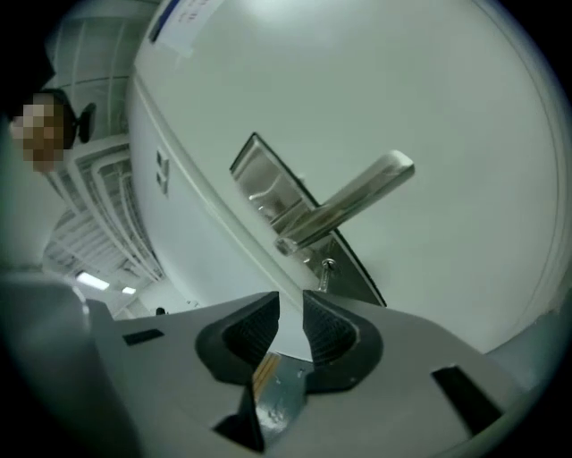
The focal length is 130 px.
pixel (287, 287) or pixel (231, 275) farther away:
pixel (231, 275)
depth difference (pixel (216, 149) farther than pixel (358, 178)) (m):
0.081
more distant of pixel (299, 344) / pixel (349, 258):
pixel (299, 344)
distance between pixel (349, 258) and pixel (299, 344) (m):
0.711
